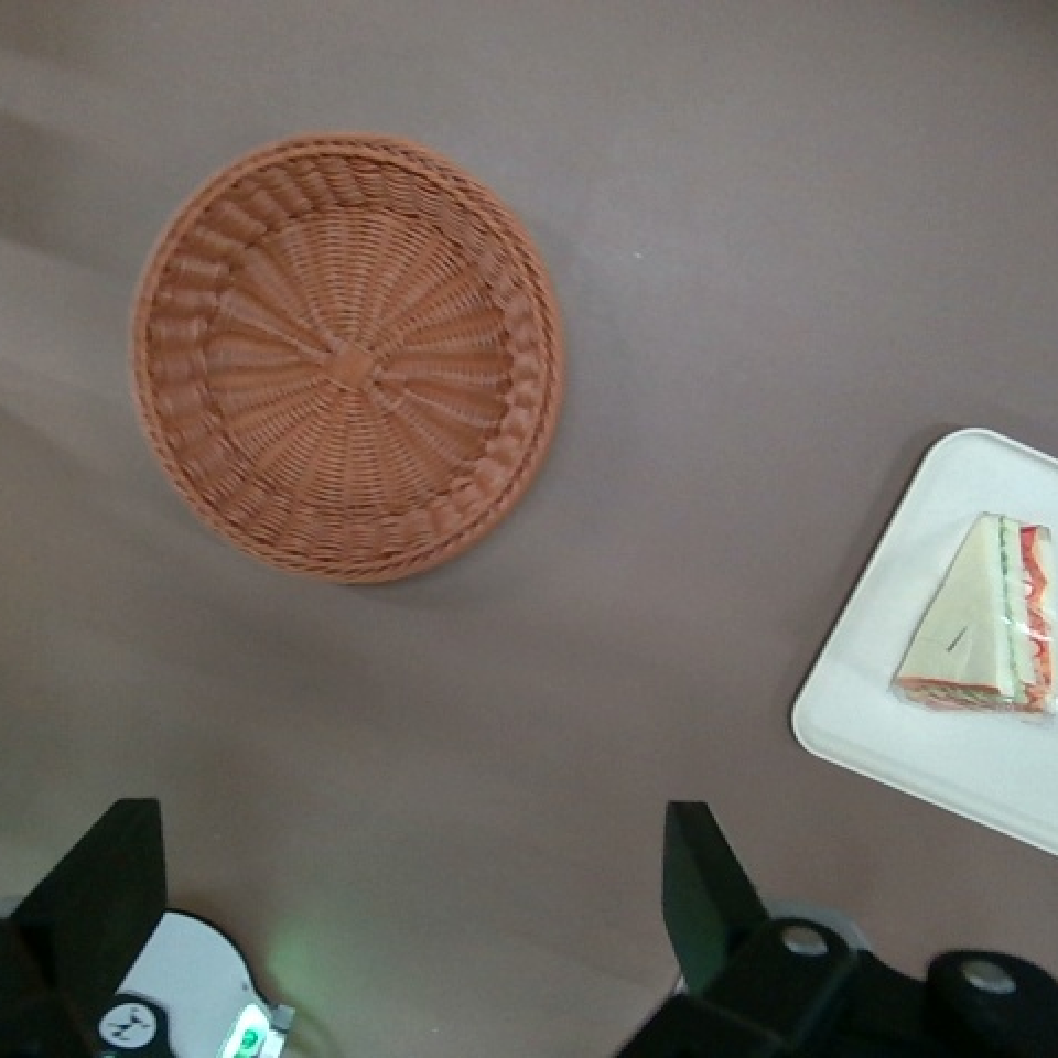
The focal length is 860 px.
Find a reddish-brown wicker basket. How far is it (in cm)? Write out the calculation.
Pixel: (349, 325)
Edge pixels: (349, 135), (349, 580)
Span in pixels = 580 - 135 = 445 px
Physical span: about 29.1 cm
Distance = focal length * physical span / span in pixels = 860 * 29.1 / 445 = 56.2 cm
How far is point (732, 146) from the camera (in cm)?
57.2
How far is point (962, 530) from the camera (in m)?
0.610
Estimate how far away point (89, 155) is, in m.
0.606
